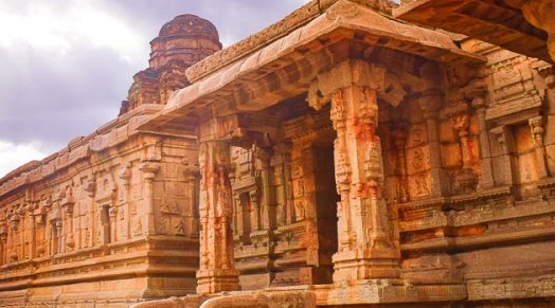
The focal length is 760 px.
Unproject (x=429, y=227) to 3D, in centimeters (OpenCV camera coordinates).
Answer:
(204, 98, 1040)

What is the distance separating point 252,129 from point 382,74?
3.16 meters

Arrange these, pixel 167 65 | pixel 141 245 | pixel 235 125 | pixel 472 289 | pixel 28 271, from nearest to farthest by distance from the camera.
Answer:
pixel 472 289
pixel 235 125
pixel 141 245
pixel 28 271
pixel 167 65

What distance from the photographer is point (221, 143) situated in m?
12.0

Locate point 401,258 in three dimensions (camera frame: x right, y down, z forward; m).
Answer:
(1.74, 1.47, 10.79)

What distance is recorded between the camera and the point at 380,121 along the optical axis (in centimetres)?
1110

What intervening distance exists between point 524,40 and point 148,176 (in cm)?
838

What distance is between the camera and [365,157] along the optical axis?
30.9ft

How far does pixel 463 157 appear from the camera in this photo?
34.3 ft

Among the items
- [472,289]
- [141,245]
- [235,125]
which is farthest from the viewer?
[141,245]

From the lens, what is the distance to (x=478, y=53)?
10370 mm

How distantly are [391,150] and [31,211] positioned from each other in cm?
1278

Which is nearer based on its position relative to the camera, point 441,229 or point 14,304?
point 441,229

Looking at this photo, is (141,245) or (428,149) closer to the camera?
(428,149)

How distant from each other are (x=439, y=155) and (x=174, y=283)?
6.21m

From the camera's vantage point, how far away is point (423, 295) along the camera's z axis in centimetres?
914

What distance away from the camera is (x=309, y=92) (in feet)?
33.4

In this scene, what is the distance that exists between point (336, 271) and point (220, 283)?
2842mm

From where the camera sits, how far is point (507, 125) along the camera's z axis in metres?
9.95

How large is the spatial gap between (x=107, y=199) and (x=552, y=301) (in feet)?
32.5

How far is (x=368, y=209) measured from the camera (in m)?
9.30

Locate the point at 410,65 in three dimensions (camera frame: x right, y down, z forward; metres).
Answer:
(1.77, -1.19, 10.25)
